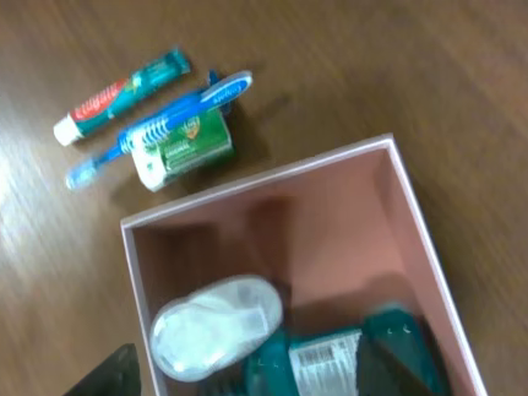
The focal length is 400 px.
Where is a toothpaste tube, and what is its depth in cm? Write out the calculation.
Location: (131, 90)
Opposite edges: (57, 136), (183, 56)
Size in pixels = sqrt((183 - 57)^2 + (136 - 56)^2) = 149 px
Actual size ≈ 15.0 cm
Distance from the camera = focal length * actual size / size in pixels = 400 * 15.0 / 149 = 40.3 cm
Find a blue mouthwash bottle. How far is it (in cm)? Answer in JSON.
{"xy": [294, 394], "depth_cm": 29.2}
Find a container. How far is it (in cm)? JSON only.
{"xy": [314, 226], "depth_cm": 34.2}
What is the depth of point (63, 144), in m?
0.41
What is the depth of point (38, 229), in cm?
39.9
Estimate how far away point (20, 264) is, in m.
0.40
